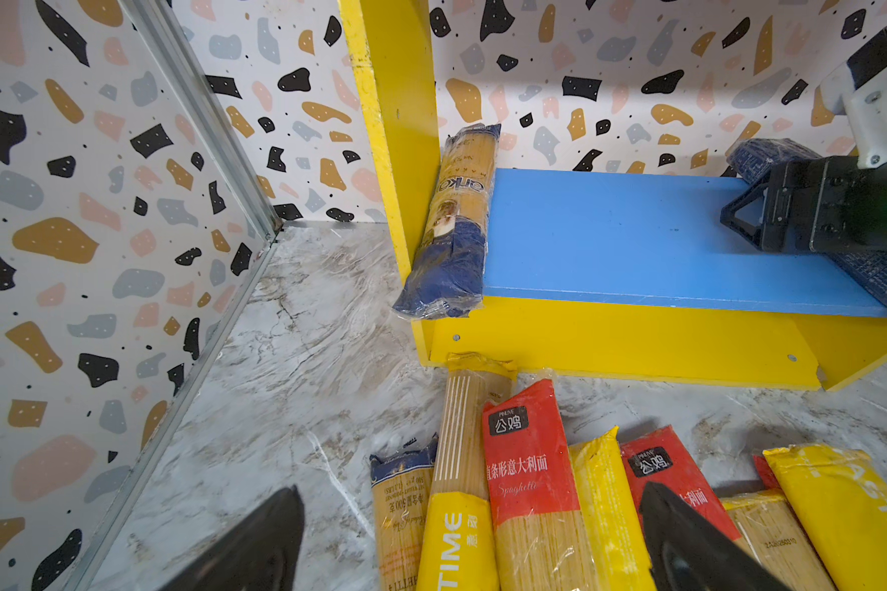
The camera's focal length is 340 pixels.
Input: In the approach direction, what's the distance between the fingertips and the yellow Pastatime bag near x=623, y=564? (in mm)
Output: 90mm
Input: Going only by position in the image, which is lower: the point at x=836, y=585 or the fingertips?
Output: the point at x=836, y=585
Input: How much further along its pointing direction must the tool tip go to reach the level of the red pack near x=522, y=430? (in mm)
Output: 169mm
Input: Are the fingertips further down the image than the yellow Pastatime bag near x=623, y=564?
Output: no
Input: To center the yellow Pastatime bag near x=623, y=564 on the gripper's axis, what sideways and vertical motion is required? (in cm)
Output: 11.7cm to the right, then 18.9cm down
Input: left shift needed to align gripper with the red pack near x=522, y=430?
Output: no
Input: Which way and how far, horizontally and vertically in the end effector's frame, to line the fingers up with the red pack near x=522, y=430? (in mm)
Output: 46mm to the right, then 136mm down
